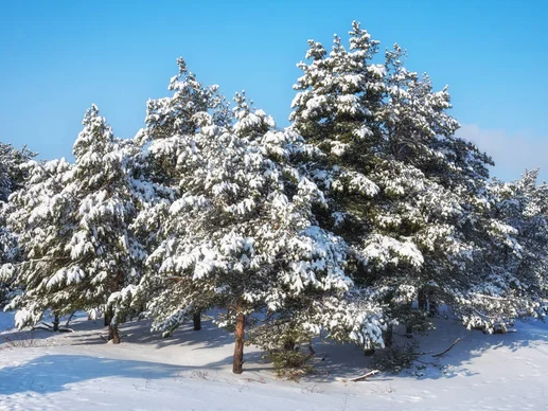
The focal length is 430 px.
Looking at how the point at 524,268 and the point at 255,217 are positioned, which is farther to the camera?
the point at 524,268

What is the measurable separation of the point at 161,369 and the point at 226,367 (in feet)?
8.78

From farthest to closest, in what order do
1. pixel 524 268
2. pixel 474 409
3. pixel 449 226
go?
pixel 524 268 → pixel 449 226 → pixel 474 409

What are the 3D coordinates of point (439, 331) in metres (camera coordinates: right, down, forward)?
(8.40, 6.37, 21.85)

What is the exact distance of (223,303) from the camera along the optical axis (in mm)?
14256

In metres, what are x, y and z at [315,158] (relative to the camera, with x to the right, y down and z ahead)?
(1.69, -1.92, 17.58)

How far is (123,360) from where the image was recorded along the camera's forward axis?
1543 centimetres

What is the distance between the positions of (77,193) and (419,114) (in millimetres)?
14467

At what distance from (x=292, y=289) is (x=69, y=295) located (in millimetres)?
9875

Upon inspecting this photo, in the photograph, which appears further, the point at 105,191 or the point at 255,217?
the point at 105,191

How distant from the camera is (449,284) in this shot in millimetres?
17621

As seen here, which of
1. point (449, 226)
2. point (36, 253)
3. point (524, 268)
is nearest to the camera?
point (449, 226)

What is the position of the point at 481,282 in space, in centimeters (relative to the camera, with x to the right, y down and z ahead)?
(915, 338, 1892)

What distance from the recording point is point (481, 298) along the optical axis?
56.4 feet

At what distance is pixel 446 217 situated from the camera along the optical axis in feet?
56.0

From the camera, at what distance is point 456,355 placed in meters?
18.7

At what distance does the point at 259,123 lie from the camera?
1522cm

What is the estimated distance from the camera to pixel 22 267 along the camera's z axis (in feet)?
60.2

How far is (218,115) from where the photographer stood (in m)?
20.0

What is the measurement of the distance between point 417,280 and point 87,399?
11.8 meters

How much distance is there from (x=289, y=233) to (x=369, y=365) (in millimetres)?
7441

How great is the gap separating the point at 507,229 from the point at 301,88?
10551 millimetres

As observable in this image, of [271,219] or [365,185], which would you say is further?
[365,185]
